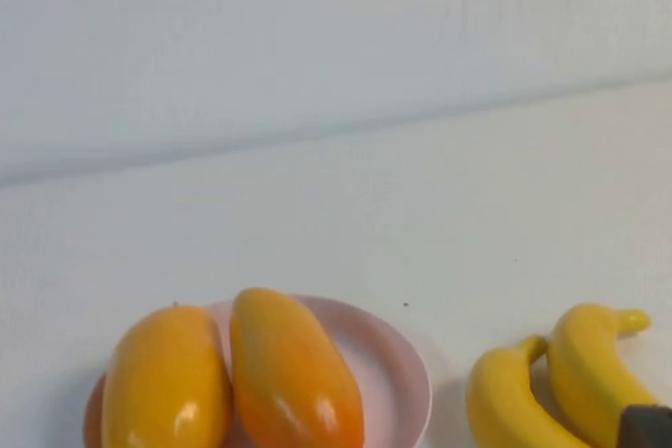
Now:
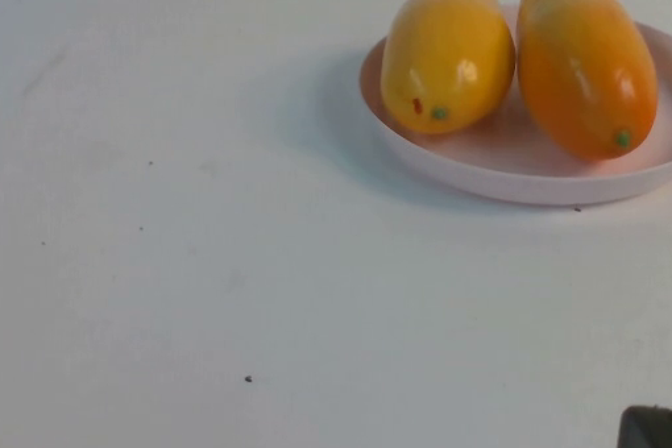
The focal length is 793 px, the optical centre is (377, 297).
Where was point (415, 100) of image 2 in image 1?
out of view
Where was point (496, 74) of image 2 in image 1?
[215, 415]
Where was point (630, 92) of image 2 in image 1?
[334, 421]
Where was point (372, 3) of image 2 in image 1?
[96, 302]
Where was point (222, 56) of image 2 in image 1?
out of view
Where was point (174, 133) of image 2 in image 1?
out of view
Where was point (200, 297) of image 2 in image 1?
out of view
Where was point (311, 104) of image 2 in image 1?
out of view
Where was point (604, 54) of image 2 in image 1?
[305, 395]
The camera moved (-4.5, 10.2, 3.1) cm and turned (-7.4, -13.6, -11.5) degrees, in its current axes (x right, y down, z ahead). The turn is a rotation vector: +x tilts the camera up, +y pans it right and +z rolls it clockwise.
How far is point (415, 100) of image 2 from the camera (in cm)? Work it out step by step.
In image 1: out of view, so can't triangulate
Estimated depth: about 35.8 cm
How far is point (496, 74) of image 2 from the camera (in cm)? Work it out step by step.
In image 1: (215, 415)
Lens distortion: small
With the camera's turn undone = (215, 415) rotated by (7.4, 13.6, 11.5) degrees = (396, 296)
Parallax in y = 296 - 74 = 222 px
Pixels from centre = 296 - 297 = -1 px
Depth = (focal length * move down - pixels from centre * move ahead) / parallax = (793 * 10.2 - (-1) * 3.1) / 222 = (8088.6 - (-3.1)) / 222 = 8091.7 / 222 = 36.4 cm
